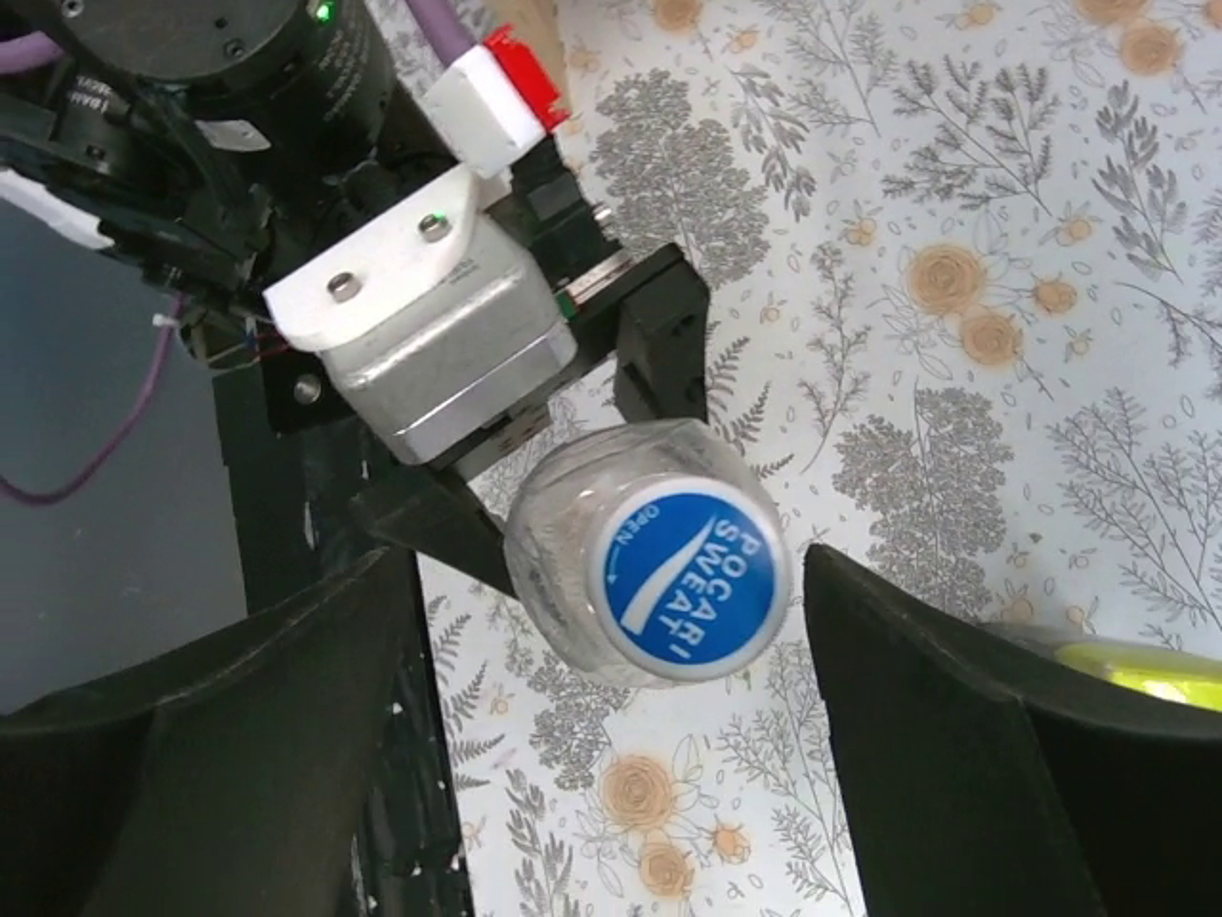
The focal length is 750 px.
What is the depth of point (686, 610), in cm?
10.6
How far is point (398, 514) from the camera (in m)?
0.181
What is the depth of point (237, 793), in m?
0.081
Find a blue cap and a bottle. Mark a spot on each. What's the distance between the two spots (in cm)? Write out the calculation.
Blue cap: at (690, 574), depth ≈ 10.6 cm
Bottle: at (646, 558), depth ≈ 10.6 cm
Gap in the image plane ≈ 0.7 cm
Depth gap = 10.6 - 10.6 = 0.0 cm
Distance = √(gap in the image plane² + depth gap²) = √(0.7² + 0.0²) = 0.7 cm
